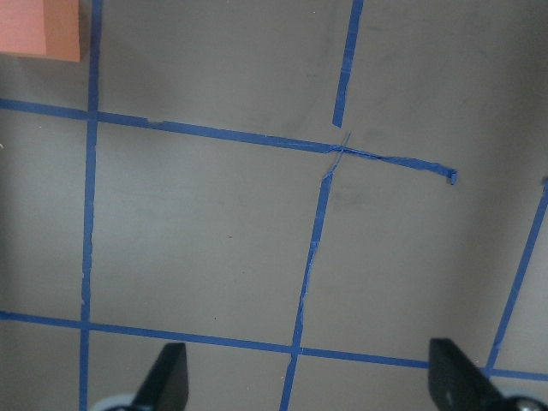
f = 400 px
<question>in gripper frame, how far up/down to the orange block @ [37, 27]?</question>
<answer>Up 18.6 centimeters.</answer>
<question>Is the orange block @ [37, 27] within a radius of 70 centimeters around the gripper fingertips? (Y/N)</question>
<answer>Y.</answer>
